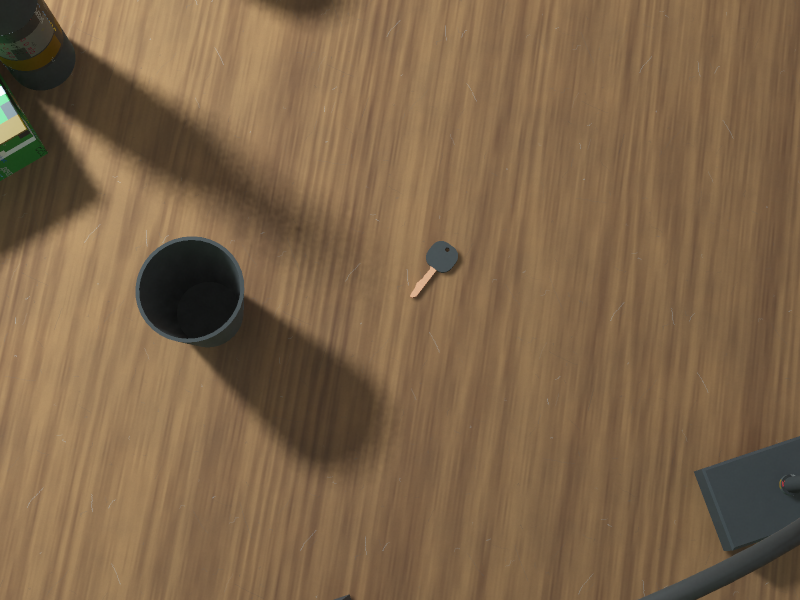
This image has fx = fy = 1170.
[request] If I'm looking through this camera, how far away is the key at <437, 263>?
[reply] Approximately 102.4 centimetres
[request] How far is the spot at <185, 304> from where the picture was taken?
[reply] Approximately 101.5 centimetres
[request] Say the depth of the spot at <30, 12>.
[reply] Approximately 94.7 centimetres
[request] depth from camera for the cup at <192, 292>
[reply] Approximately 101.7 centimetres
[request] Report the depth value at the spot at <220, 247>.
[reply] Approximately 93.2 centimetres
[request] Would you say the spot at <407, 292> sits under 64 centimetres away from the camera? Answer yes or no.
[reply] No
